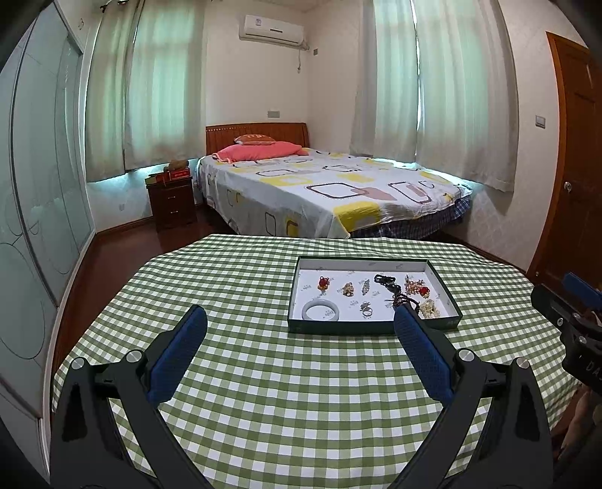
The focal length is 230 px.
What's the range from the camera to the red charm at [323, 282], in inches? Roughly 20.0 inches from the viewpoint.
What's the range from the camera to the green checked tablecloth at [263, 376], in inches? Roughly 11.8 inches from the viewpoint.
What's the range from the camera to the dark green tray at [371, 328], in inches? Roughly 14.3 inches from the viewpoint.
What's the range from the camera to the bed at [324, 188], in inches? Roughly 39.0 inches from the viewpoint.
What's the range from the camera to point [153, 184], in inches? Roughly 69.5 inches from the viewpoint.
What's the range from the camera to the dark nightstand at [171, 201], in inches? Roughly 76.3 inches from the viewpoint.
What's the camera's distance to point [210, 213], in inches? 93.8 inches.
